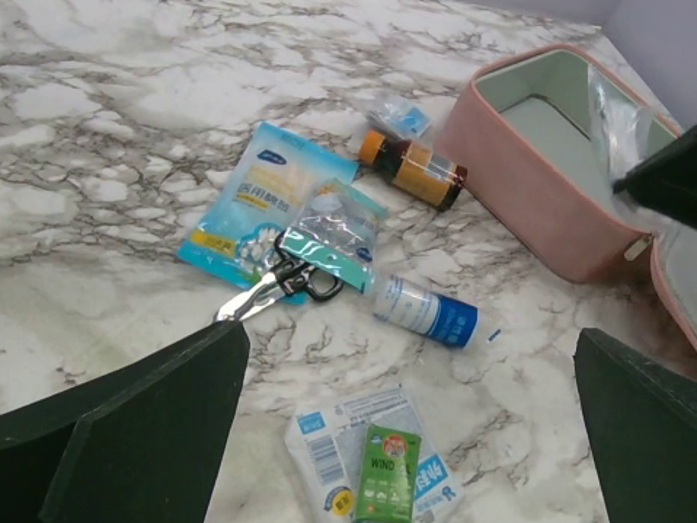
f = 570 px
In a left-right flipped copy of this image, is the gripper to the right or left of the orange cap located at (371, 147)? left
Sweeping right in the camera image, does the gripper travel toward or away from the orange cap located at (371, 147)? away from
